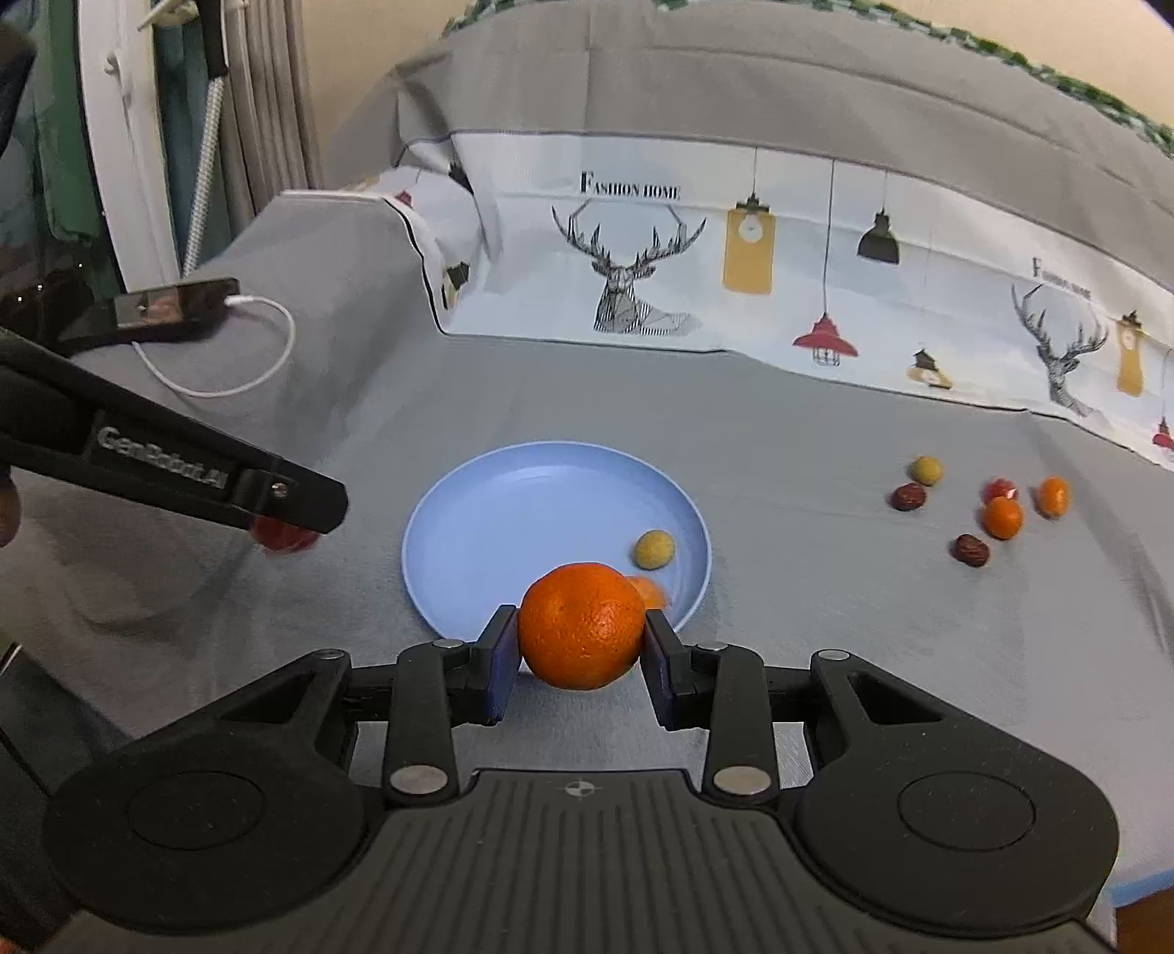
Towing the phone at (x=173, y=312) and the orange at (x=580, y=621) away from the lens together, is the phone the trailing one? no
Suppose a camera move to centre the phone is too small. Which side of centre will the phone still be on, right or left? left
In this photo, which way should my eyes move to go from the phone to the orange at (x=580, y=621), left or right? right
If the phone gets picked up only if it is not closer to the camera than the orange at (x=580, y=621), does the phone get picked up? yes
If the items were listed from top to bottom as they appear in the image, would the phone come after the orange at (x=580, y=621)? no
